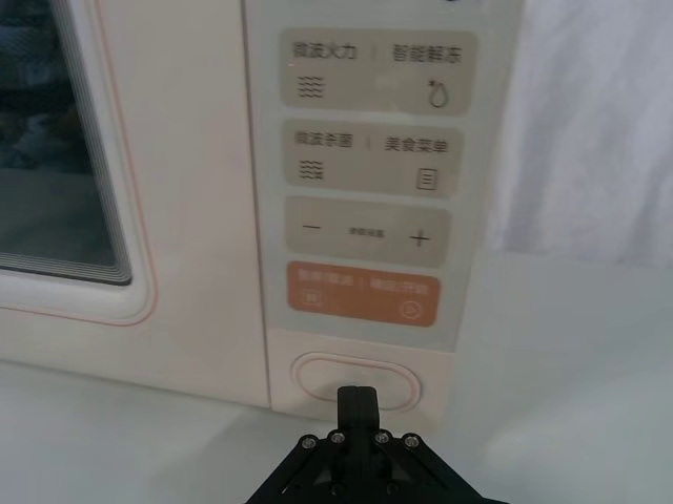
> please estimate depth for the orange rectangular key at 363,294
In inches, please. Return JSON.
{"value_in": 6.3}
> In terms of distance to the camera, which is greater: point 353,51 or point 626,28? Return JSON.
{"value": "point 626,28"}
> What's the z-distance of point 100,331 from the camera, in inches? Return JSON.
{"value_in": 8.0}
